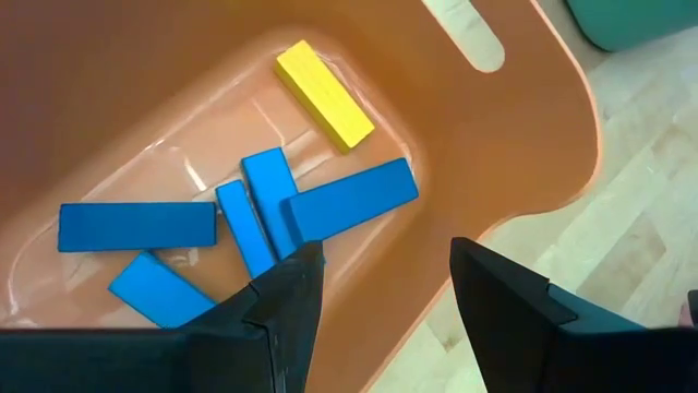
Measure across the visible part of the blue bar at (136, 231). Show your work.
Actual size ≈ 2.4 cm
Opposite edges: (136, 203), (137, 249)
Size in the image = √((137 - 136)² + (249 - 203)²) = 46 px
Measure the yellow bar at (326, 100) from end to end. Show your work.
Actual size ≈ 7.2 cm
Opposite edges: (286, 51), (360, 141)
Size in the image = √((360 - 286)² + (141 - 51)²) = 117 px
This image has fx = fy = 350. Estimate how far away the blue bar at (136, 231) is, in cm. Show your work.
Depth = focal length · actual size / size in the image = 350 · 2.4 / 46 = 18.3 cm
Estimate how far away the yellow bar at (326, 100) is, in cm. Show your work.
Depth = focal length · actual size / size in the image = 350 · 7.2 / 117 = 21.5 cm
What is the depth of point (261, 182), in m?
0.20
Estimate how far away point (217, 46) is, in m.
0.19
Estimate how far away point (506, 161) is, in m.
0.19
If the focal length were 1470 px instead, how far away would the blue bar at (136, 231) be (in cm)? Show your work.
Depth = focal length · actual size / size in the image = 1470 · 2.4 / 46 = 76.7 cm
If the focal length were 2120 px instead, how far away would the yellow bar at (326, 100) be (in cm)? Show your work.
Depth = focal length · actual size / size in the image = 2120 · 7.2 / 117 = 130.5 cm
